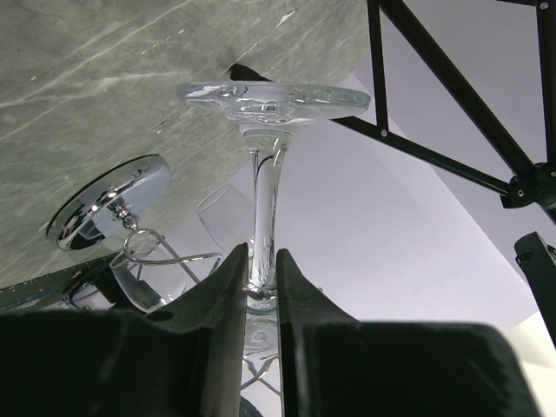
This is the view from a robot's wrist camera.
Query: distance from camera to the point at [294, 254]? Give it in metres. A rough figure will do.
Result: About 0.97 metres from the camera.
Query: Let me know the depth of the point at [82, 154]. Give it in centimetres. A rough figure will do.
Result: Depth: 26 centimetres.
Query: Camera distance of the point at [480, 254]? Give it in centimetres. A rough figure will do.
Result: Around 98 centimetres.
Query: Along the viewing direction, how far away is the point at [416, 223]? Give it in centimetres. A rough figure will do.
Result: Somewhere near 98 centimetres.
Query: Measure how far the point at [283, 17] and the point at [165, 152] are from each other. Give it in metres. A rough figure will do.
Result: 0.19 metres or so.
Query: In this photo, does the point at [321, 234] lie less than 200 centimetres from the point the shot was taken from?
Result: Yep
